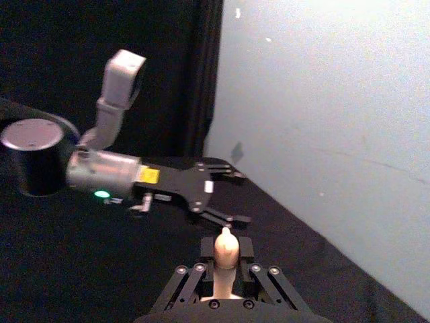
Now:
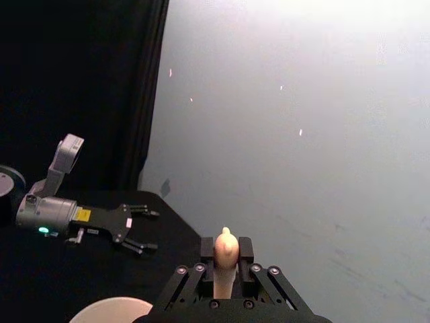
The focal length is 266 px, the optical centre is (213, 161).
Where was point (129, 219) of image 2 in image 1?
[208, 182]
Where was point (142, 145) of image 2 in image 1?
[207, 106]
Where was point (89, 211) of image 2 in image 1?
[156, 171]
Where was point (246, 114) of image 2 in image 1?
[357, 37]
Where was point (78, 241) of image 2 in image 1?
[146, 209]
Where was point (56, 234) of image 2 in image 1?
[119, 201]
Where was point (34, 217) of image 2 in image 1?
[89, 176]
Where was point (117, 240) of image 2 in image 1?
[195, 209]
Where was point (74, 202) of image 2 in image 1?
[137, 159]
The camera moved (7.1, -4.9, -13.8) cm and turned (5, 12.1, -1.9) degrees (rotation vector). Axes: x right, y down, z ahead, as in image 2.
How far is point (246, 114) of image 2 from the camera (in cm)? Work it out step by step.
Match in image 1: (357, 37)
Lens distortion: small
Without the rotation = (357, 37) rotated by (-5, -12.1, 1.9) degrees = (291, 77)
Disparity in x = 291 - 246 = 45 px
Pixels from centre = 291 - 213 = 78 px
Depth = (focal length * move right - pixels from centre * move ahead) / disparity = (266 * 7.1 - 78 * (-13.8)) / 45 = (1888.6 - (-1076.4)) / 45 = 2965 / 45 = 65.9 cm
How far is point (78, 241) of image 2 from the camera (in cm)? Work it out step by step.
Match in image 1: (146, 209)
Lens distortion: small
Without the rotation = (146, 209) rotated by (-5, -12.1, 1.9) degrees = (78, 235)
Disparity in y = 235 - 241 = -6 px, too small to triangulate
Estimated depth: about 41.5 cm
